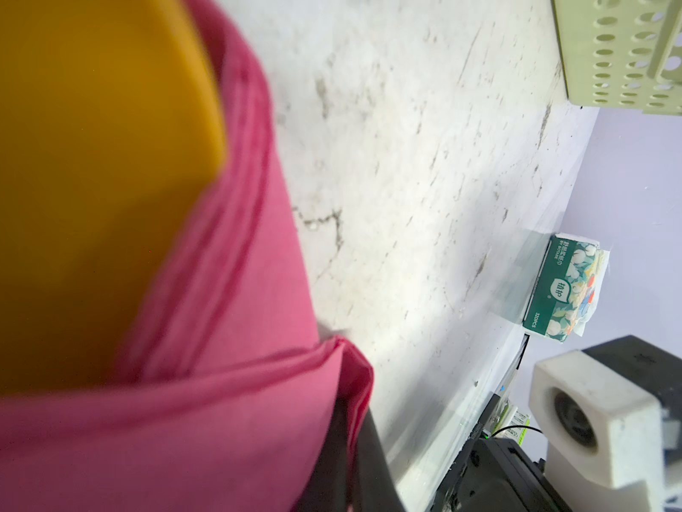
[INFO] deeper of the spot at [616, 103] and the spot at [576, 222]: spot at [576, 222]
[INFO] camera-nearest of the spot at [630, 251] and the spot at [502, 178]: spot at [502, 178]
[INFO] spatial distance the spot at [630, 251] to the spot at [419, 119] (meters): 0.591
